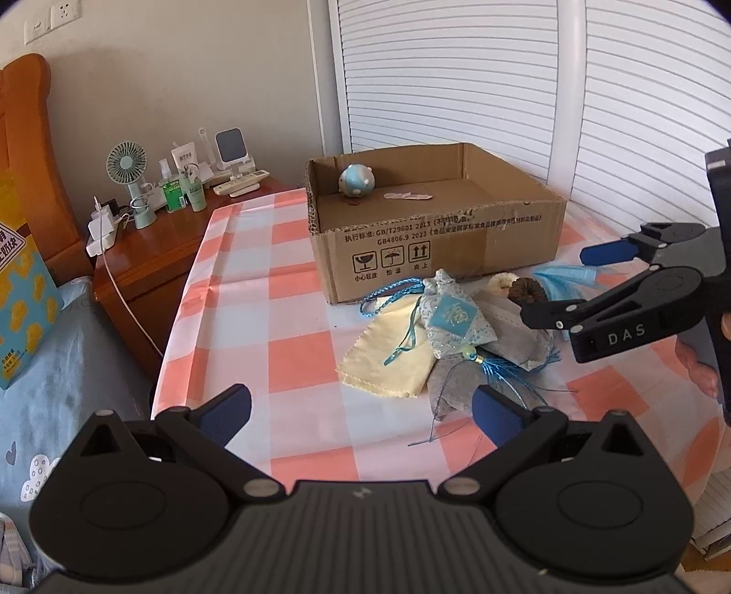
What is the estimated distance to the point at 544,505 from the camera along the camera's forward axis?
49 mm

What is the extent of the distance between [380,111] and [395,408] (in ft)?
2.828

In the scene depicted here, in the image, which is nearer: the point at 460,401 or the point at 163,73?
the point at 460,401

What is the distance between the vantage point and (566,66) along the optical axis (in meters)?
0.360

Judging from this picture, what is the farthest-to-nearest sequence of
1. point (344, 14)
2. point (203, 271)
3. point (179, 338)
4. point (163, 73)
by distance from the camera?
point (344, 14) → point (163, 73) → point (203, 271) → point (179, 338)

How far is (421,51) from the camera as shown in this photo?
61.8 centimetres

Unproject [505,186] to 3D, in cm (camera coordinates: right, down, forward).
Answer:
(18.5, -15.3, 39.5)

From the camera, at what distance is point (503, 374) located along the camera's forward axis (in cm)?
21.5

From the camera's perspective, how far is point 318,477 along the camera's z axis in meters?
0.191

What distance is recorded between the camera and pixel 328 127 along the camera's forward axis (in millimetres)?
1005

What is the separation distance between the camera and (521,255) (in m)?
0.313

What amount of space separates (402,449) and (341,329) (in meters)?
0.121

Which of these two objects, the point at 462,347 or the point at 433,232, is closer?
the point at 462,347

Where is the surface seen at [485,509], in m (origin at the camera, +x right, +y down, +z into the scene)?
(0.023, 0.038, 0.052)

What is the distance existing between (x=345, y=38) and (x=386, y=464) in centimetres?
105.9

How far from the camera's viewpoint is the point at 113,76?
1.803 feet

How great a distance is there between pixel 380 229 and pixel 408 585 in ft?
0.823

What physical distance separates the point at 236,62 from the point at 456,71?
0.608 metres

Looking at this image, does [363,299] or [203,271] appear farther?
[203,271]

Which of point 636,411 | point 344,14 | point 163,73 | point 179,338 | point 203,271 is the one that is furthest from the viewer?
point 344,14

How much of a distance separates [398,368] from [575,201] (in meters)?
0.473

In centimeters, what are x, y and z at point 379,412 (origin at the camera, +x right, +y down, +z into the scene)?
(1.2, 7.4, 22.5)

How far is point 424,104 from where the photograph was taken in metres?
0.703
